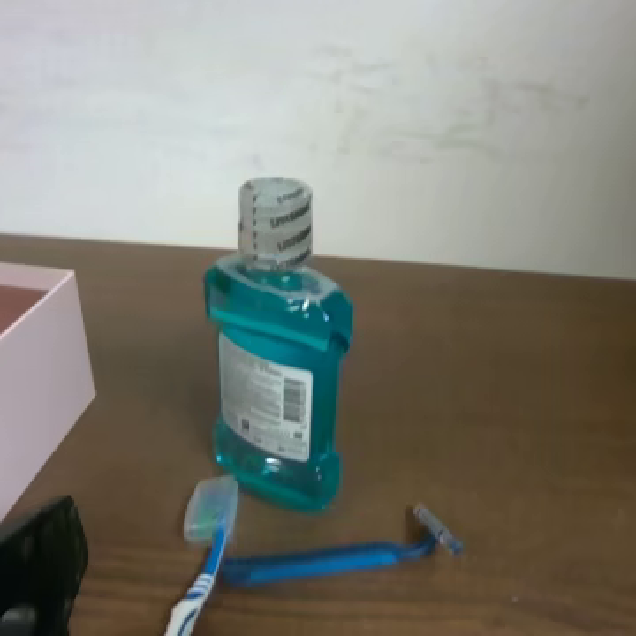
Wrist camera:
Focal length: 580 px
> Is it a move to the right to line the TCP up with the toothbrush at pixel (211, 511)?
No
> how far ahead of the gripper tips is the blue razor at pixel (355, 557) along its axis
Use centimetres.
Something like 13.7 cm.
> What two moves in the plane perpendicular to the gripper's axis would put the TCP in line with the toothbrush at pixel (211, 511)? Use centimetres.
In the end effector's frame, pointing the fingers straight at the toothbrush at pixel (211, 511) calls for a shift of 7.8 cm left and 14.6 cm down.
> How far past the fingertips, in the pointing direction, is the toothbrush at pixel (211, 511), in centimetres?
Something like 15.8 cm.
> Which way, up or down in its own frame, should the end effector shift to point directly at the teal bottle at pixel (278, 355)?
In gripper coordinates, pointing straight at the teal bottle at pixel (278, 355) requires the gripper to move down.
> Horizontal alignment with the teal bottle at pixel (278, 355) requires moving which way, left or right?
I'm going with left.
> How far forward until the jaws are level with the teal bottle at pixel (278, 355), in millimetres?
The teal bottle at pixel (278, 355) is 160 mm ahead.
